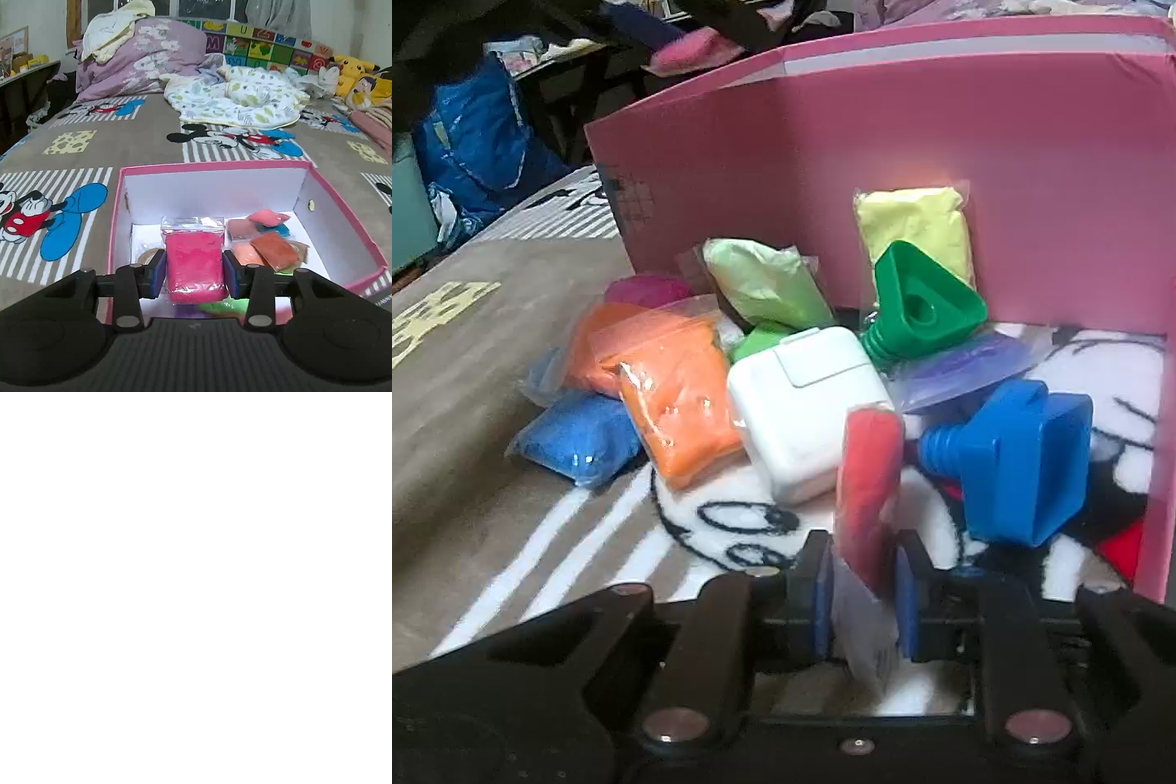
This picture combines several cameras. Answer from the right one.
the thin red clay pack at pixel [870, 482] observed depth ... 5.3 in
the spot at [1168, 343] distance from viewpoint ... 7.1 in
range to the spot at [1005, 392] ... 6.3 in
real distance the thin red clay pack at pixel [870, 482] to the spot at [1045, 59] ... 5.7 in
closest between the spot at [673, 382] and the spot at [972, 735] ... The spot at [972, 735]
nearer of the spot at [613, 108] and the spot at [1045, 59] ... The spot at [1045, 59]
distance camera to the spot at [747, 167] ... 9.7 in
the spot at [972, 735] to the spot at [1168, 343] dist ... 7.0 in
